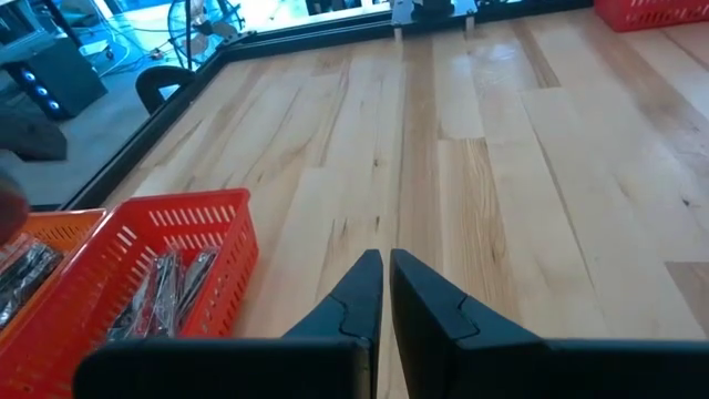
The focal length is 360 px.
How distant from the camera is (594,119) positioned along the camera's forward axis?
328 millimetres

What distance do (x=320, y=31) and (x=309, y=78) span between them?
141 millimetres

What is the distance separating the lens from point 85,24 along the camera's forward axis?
365.4 centimetres

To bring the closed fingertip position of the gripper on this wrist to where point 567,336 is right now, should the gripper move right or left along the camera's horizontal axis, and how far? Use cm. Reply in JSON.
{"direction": "right", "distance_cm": 10.8}

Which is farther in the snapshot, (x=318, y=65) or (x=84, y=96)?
(x=84, y=96)

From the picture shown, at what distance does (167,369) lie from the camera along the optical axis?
0.113ft

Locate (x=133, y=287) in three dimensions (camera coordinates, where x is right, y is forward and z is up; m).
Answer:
(-0.172, 0.275, -0.065)

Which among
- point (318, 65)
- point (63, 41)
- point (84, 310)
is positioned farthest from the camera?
point (63, 41)

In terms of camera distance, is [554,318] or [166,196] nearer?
[554,318]

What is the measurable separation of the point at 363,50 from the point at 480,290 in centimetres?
44.5

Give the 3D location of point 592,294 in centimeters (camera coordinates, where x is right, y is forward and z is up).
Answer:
(14.1, 21.3, -5.5)

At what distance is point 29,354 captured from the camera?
208 mm

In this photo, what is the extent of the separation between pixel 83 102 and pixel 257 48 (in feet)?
10.52

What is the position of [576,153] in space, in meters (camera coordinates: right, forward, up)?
(0.185, 0.301, 0.042)

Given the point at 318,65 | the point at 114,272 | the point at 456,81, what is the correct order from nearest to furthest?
the point at 114,272
the point at 456,81
the point at 318,65

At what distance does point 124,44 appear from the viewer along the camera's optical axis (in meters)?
3.71

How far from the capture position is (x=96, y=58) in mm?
3548

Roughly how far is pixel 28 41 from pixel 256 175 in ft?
12.27

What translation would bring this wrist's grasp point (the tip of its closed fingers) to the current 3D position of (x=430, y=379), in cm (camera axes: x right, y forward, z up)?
(0.4, -4.2, -1.4)

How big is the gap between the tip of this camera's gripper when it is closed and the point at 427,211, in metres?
0.18

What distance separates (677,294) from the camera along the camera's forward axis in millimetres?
204

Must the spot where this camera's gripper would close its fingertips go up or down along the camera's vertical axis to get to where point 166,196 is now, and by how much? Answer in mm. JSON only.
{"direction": "up", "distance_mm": 24}

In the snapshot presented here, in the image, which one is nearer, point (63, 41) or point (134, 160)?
point (134, 160)

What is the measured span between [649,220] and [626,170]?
5.2cm

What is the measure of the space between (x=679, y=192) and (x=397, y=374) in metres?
0.24

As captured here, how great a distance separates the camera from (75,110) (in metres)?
2.91

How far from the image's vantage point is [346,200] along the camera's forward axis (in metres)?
0.32
